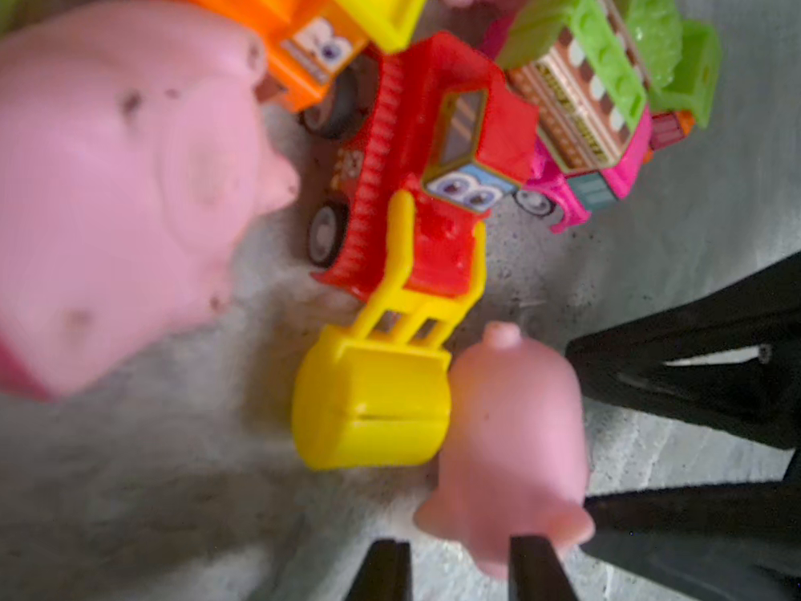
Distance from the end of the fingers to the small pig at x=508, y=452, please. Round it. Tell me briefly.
About 2 centimetres from the small pig at x=508, y=452.
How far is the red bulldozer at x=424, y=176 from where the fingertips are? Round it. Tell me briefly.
6 centimetres.
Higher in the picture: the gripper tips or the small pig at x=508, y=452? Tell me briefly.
The small pig at x=508, y=452 is higher in the picture.
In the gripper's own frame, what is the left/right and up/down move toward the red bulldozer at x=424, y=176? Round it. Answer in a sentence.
Move 1 centimetre left and 6 centimetres up.
